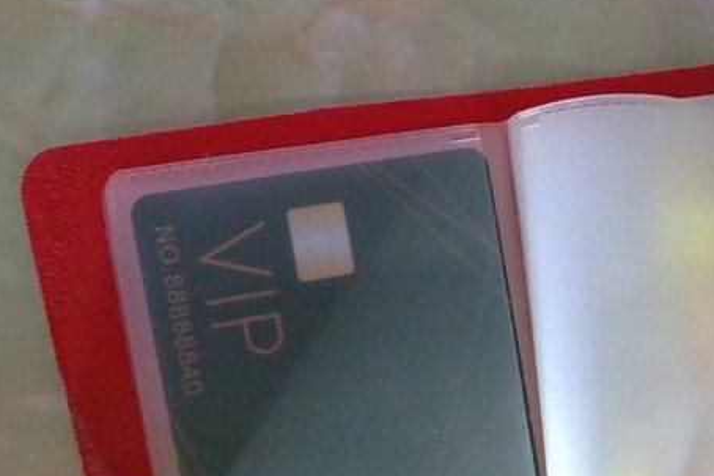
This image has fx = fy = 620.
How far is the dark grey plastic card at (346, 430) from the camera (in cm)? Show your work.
Real span ≈ 5.3 cm
Opposite edges: (177, 456), (524, 403)
Apparent span = √((524 − 177)² + (456 − 403)²) = 351 px
Distance = focal length × real span ÷ apparent span = 620 × 5.3 ÷ 351 = 9.4 cm
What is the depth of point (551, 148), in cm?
9.9
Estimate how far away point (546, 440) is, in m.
0.10
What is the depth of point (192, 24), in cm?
10.0
